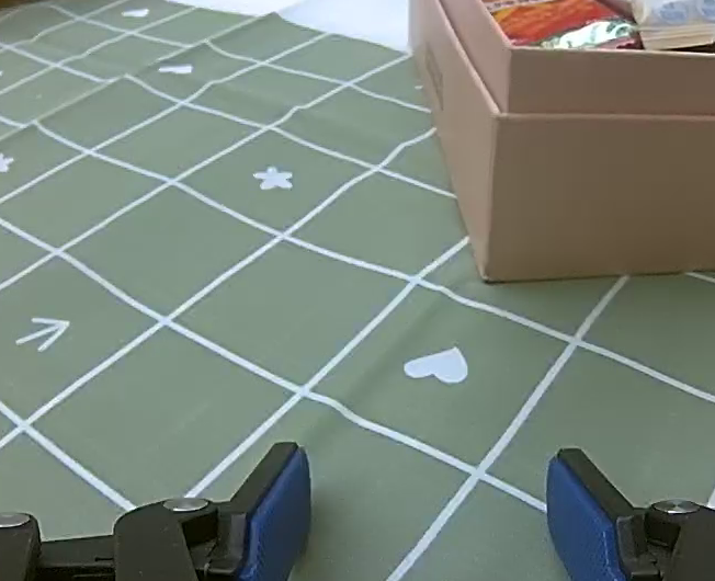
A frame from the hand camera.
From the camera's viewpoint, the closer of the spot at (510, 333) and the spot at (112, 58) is the spot at (510, 333).
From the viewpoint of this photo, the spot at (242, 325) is 21.3 centimeters away.
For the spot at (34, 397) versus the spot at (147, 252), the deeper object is the spot at (147, 252).
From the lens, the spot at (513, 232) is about 21.2 centimeters away.
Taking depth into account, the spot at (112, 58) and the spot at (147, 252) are 17.1 centimeters apart.
